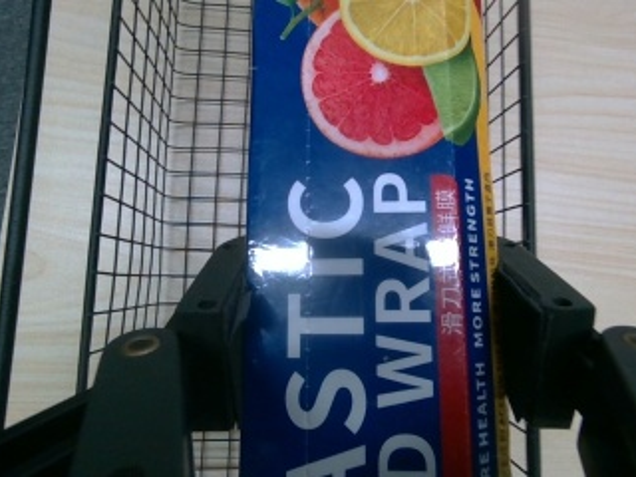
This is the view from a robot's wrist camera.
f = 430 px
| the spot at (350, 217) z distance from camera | 84 mm |
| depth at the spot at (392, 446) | 76 mm |
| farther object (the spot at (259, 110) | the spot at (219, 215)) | the spot at (219, 215) |
